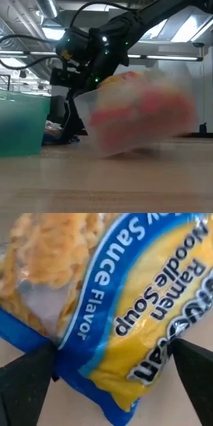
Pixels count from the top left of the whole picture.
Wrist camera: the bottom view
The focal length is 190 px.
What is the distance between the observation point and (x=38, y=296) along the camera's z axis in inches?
3.55

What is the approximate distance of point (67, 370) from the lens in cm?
9.8

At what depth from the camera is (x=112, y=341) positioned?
0.089 meters

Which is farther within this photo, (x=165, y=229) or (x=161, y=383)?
(x=161, y=383)

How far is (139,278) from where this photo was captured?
0.087 meters

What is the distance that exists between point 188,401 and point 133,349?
68 millimetres

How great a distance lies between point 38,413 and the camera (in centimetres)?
8.5

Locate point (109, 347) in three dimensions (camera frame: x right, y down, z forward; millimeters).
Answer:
(1, 13, 89)

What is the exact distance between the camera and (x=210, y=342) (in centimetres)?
13.5

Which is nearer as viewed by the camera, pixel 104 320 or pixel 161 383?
pixel 104 320

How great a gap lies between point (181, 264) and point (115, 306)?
0.035m

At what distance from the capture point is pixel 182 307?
0.303 feet

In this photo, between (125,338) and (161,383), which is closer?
(125,338)

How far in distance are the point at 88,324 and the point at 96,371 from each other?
23 millimetres

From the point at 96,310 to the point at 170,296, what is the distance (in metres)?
0.035

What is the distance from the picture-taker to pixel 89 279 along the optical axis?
0.087 meters

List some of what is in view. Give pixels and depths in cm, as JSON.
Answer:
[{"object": "blue-and-yellow Maruchan packet", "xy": [142, 313], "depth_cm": 8.9}]

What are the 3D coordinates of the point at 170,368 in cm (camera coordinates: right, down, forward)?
(4.1, 3.2, 12.6)
